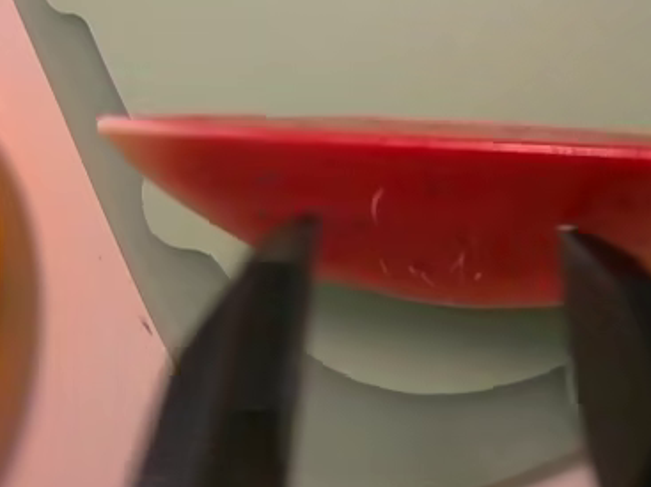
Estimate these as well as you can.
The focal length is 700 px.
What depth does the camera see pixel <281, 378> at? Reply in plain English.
Roughly 9.2cm from the viewpoint.
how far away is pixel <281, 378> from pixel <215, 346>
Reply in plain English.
It comes to 1.0cm.
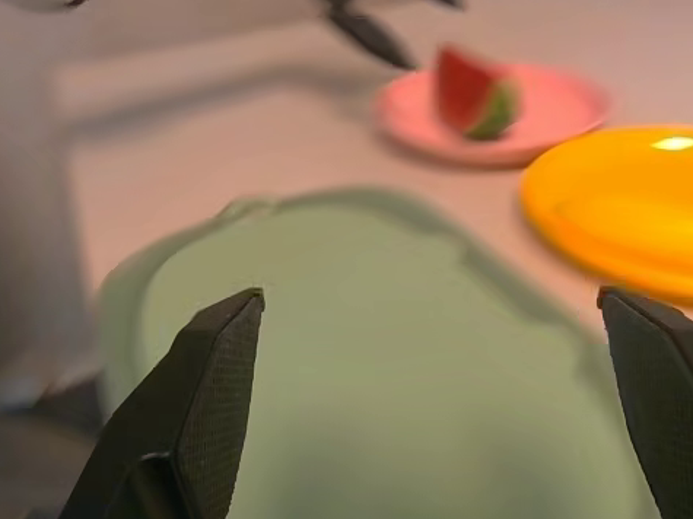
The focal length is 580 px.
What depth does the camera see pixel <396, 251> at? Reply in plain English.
Roughly 32.4cm from the viewpoint.
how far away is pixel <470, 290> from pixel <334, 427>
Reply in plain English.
It comes to 10.5cm.
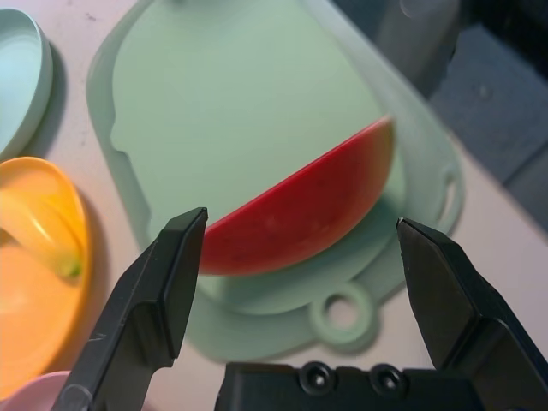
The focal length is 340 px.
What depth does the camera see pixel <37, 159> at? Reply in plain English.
Roughly 28.4cm from the viewpoint.
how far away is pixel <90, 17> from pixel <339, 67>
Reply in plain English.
It comes to 27.5cm.
